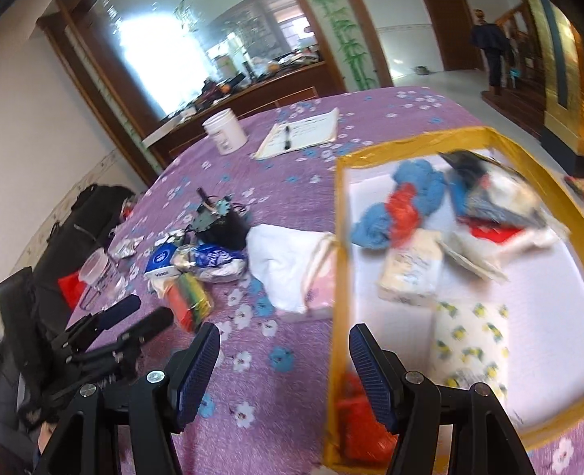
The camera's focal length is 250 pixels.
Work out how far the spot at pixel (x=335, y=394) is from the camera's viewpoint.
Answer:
Roughly 11.6 centimeters.
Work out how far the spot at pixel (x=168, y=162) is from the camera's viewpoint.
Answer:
Roughly 150.1 centimeters.
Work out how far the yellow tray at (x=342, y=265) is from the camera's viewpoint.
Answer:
Roughly 19.0 centimeters.
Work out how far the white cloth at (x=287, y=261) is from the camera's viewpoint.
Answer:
Roughly 20.2 centimeters.
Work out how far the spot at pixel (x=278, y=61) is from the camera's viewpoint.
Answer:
Roughly 109.5 centimeters.
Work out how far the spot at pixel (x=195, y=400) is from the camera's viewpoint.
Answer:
Roughly 7.0 centimeters.
